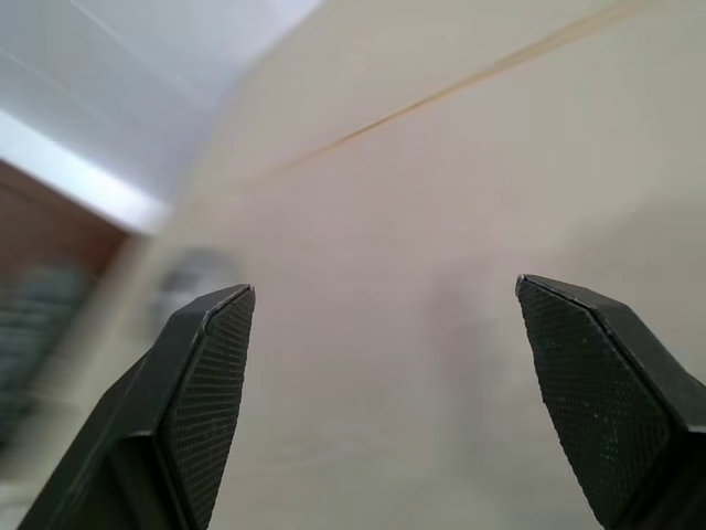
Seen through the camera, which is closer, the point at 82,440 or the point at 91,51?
the point at 82,440

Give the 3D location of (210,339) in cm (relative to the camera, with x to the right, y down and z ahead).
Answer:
(-2.3, 1.2, 7.2)

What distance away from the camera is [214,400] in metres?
0.073

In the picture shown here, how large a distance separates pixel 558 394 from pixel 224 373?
64 millimetres

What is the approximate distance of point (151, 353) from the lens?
0.069 m

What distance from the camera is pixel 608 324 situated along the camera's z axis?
2.75 inches

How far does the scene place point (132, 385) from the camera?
2.46 inches

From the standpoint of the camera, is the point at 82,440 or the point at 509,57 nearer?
the point at 82,440

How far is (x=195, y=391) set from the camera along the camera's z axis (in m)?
0.066

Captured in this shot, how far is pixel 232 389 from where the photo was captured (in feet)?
0.277

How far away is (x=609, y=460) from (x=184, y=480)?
0.213 feet

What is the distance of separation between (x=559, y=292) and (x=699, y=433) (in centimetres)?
3.4

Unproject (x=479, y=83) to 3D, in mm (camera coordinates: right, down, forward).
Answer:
(74, -102, 243)

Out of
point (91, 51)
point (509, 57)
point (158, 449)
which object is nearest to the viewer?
point (158, 449)

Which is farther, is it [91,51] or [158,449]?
[91,51]

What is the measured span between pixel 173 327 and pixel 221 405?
0.053 feet

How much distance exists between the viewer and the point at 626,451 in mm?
64

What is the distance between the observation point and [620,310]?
73 millimetres

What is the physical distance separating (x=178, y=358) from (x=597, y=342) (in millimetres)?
66

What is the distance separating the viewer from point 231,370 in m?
0.084

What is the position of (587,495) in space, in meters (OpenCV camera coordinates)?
(0.042, 0.040, 0.074)

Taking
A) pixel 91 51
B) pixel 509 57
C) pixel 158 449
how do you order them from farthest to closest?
1. pixel 91 51
2. pixel 509 57
3. pixel 158 449

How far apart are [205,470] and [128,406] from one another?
1.8 centimetres
